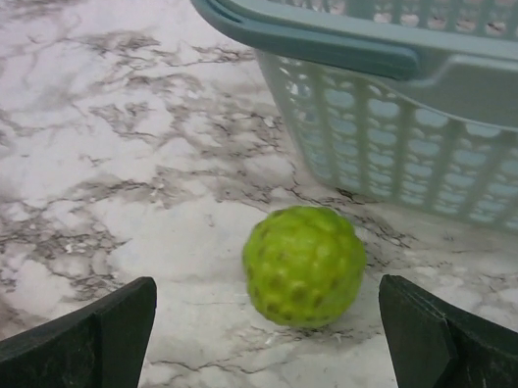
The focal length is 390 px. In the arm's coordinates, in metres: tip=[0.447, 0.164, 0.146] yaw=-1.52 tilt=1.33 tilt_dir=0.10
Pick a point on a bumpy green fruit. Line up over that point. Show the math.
Bumpy green fruit: at (303, 253)
Going straight down, the gripper lands at: (296, 324)
Gap right in the picture ≈ 0.009 m
Gap up in the picture ≈ 0.032 m
Picture right, in the arm's axes = (cos(yaw), sin(yaw)) = (cos(-1.52), sin(-1.52)) = (0.051, -0.999)
Picture up, in the arm's axes = (-sin(yaw), cos(yaw)) = (0.999, 0.051)
Move = gap right * picture right + gap up * picture up = 0.009 * (0.051, -0.999) + 0.032 * (0.999, 0.051) = (0.032, -0.007) m
Target = tip + move = (0.447, 0.164) + (0.032, -0.007) = (0.479, 0.157) m
Distance to move = sqrt(0.032^2 + (-0.007)^2) = 0.033 m
Lined up before the move (within 0.02 m)? 0.033 >= 0.02, so no
